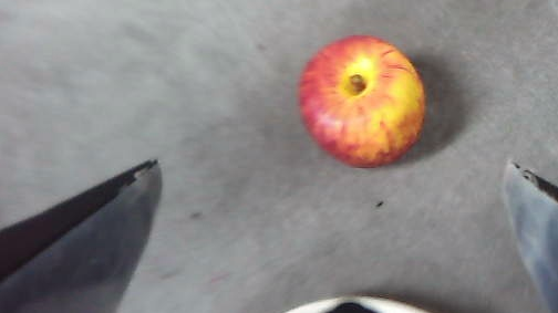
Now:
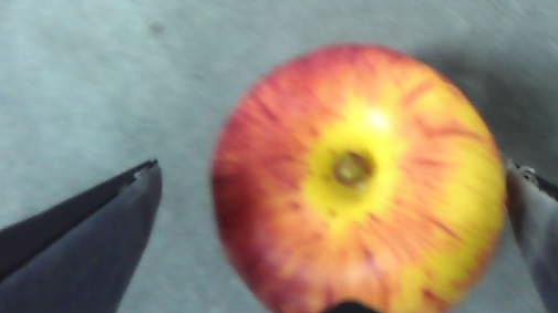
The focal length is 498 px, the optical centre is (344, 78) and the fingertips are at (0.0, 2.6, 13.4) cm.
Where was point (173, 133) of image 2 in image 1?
[268, 98]
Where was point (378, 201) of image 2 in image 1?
[366, 91]
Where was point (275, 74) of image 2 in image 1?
[329, 45]
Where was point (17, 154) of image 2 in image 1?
[181, 111]
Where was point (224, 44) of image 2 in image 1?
[295, 54]
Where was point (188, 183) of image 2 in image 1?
[273, 122]
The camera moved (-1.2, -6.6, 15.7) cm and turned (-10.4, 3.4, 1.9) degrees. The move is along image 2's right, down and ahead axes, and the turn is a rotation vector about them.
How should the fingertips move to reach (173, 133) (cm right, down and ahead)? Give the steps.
Match in image 1: (268, 98)
Lens distortion: small
Corrected for the turn = (268, 98) rotated by (10.4, -3.4, -1.9) degrees = (236, 10)
Parallax in y = 10 - 133 = -123 px
Pixels from centre = 10 - 78 = -68 px
Depth = (focal length * move down - pixels from centre * move ahead) / parallax = (498 * (-6.6) - (-68) * 15.7) / (-123) = (-3286.8 - (-1067.6)) / (-123) = -2219.2 / (-123) = 18.0 cm
Right of the camera = (x - centre x) * depth / focal length = (173 - 344) * 18.0 / 498 = -6.2 cm
Down from the camera = (y - centre y) * depth / focal length = (133 - 78) * 18.0 / 498 = 2.0 cm
Offset = (right, down, depth) - fingertips = (-6.2, 2.0, 18.0) - (0.0, 2.6, 13.4) = (-6.2, -0.6, 4.6) cm
Between the fingers? no
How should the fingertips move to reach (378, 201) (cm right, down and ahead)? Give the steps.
Match in image 1: (366, 91)
Lens distortion: small
Corrected for the turn = (366, 91) rotated by (10.4, -3.4, -1.9) degrees = (335, 0)
Parallax in y = 0 - 201 = -201 px
Pixels from centre = 0 - 78 = -78 px
Depth = (focal length * move down - pixels from centre * move ahead) / parallax = (498 * (-6.6) - (-78) * 15.7) / (-201) = (-3286.8 - (-1224.6)) / (-201) = -2062.2 / (-201) = 10.3 cm
Right of the camera = (x - centre x) * depth / focal length = (378 - 344) * 10.3 / 498 = 0.7 cm
Down from the camera = (y - centre y) * depth / focal length = (201 - 78) * 10.3 / 498 = 2.5 cm
Offset = (right, down, depth) - fingertips = (0.7, 2.5, 10.3) - (0.0, 2.6, 13.4) = (0.7, -0.1, -3.1) cm
Between the fingers? maybe
